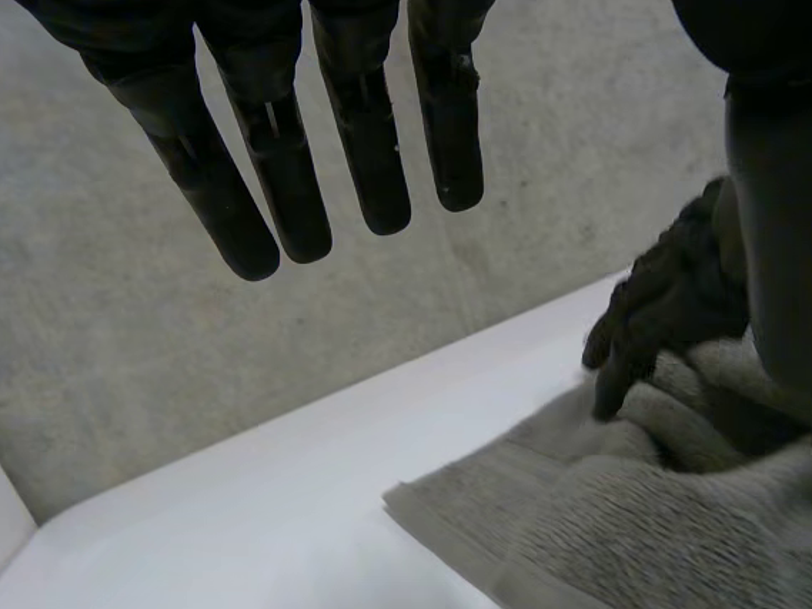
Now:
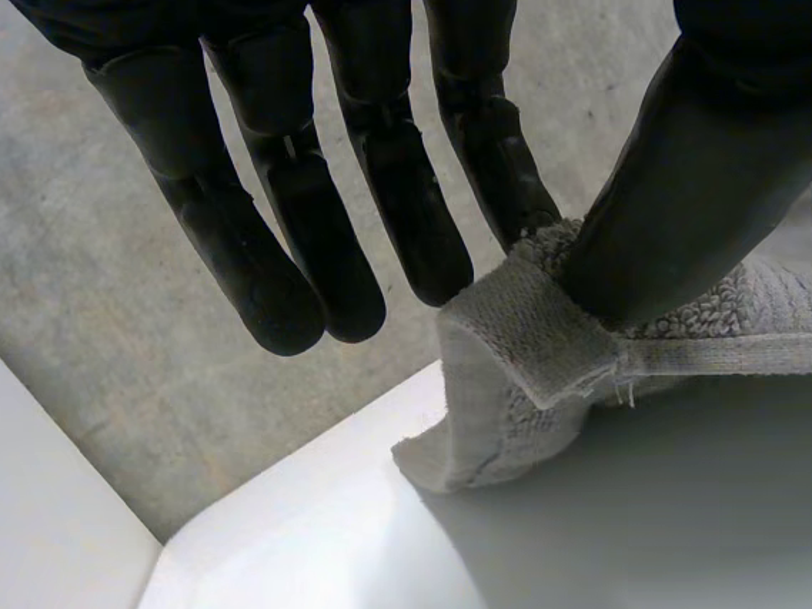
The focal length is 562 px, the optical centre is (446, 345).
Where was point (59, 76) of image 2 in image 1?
[30, 89]
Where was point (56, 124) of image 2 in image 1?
[18, 129]
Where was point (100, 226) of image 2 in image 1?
[41, 223]
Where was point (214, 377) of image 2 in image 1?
[122, 376]
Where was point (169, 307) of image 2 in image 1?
[92, 306]
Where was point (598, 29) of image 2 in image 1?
[520, 135]
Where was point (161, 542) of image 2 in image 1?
[38, 524]
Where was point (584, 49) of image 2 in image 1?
[505, 149]
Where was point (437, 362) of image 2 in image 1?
[332, 396]
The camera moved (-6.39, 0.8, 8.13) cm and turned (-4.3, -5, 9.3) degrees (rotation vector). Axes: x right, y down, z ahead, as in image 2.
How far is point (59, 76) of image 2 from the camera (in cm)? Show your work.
In image 1: (30, 89)
Lens distortion: small
Corrected for the turn = (30, 89) rotated by (4.3, 5, -9.3) degrees = (53, 120)
Shift in y = 120 - 76 = 44 px
Pixels from centre = 120 - 345 = -225 px
Depth = (focal length * move down - pixels from centre * move ahead) / shift = (562 * 0.8 - (-225) * 8.13) / 44 = (449.6 - (-1829.25)) / 44 = 2278.85 / 44 = 51.8 cm
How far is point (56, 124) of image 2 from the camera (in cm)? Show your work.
In image 1: (18, 129)
Lens distortion: small
Corrected for the turn = (18, 129) rotated by (4.3, 5, -9.3) degrees = (50, 161)
Shift in y = 161 - 124 = 37 px
Pixels from centre = 161 - 345 = -184 px
Depth = (focal length * move down - pixels from centre * move ahead) / shift = (562 * 0.8 - (-184) * 8.13) / 37 = (449.6 - (-1495.92)) / 37 = 1945.52 / 37 = 52.6 cm
